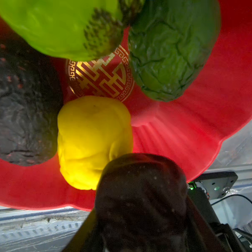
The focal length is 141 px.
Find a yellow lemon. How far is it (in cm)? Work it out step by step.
Pixel: (93, 139)
Endpoints: (57, 143), (133, 143)
Size in pixels = 133 - 57 = 76 px
True size ≈ 5.1 cm
Distance = focal length * true size / size in pixels = 141 * 5.1 / 76 = 9.5 cm
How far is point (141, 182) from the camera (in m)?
0.061
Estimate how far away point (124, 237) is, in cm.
5.9
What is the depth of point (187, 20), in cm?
6.8
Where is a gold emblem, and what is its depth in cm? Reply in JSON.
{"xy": [101, 75], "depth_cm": 12.7}
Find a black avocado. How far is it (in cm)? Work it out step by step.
Pixel: (2, 96)
Endpoints: (1, 34), (7, 161)
Size in pixels = sqrt((7 - 1)^2 + (161 - 34)^2) = 127 px
True size ≈ 7.1 cm
Distance = focal length * true size / size in pixels = 141 * 7.1 / 127 = 7.9 cm
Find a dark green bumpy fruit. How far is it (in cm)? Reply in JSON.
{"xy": [172, 47], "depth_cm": 7.5}
